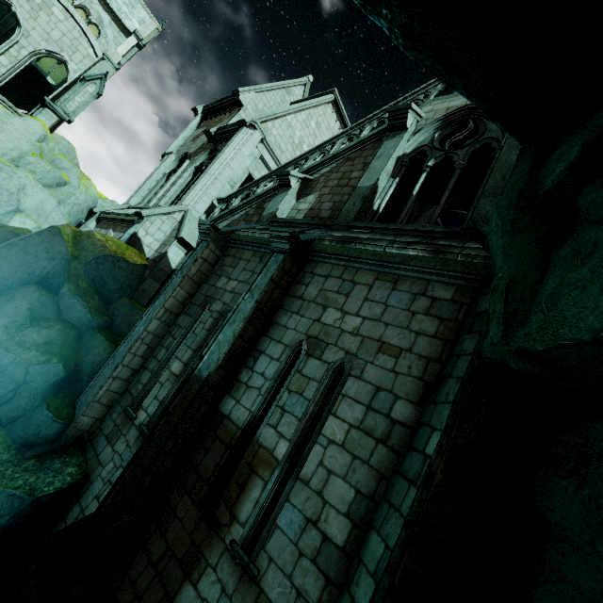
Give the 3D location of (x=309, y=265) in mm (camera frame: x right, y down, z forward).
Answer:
(177, -804, 6680)

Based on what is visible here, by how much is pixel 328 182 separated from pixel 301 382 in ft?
23.7

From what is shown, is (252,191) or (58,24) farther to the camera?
(58,24)

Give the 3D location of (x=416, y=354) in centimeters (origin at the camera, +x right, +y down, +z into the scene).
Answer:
(171, 79, 446)

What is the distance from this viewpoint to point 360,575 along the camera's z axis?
130 inches

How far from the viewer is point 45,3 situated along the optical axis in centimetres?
1803

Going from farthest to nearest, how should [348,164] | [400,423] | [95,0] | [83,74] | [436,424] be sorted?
[95,0] > [83,74] > [348,164] > [400,423] > [436,424]

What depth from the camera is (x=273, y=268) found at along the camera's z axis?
20.8 ft

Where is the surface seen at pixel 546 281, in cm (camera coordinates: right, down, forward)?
(248, -20, 304)

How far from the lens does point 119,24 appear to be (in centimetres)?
2334

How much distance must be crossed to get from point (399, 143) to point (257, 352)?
6957mm

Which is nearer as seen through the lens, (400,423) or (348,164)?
(400,423)

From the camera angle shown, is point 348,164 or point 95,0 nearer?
point 348,164

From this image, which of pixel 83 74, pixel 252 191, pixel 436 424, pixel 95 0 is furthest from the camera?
pixel 95 0

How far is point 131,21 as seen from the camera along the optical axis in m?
25.0

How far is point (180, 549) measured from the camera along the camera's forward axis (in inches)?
182

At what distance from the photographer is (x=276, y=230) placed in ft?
21.1

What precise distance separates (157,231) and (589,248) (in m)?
12.8

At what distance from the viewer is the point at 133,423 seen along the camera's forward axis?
22.1 ft

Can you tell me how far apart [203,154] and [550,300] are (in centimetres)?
1673

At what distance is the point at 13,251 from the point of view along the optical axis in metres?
7.49

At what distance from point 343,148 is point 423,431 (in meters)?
9.45

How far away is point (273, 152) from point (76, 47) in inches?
645
